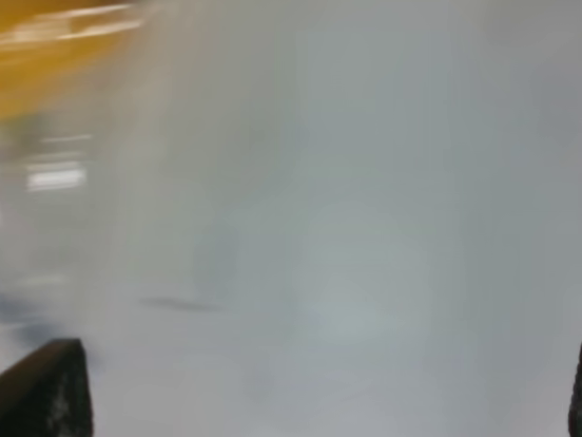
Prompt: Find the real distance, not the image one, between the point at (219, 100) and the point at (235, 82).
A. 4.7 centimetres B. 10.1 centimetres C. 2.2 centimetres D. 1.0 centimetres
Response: D.

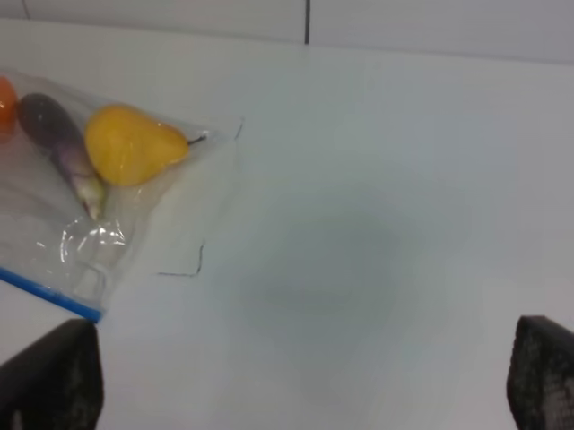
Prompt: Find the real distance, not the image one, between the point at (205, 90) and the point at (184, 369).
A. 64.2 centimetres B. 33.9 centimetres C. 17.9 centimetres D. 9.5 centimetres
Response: B.

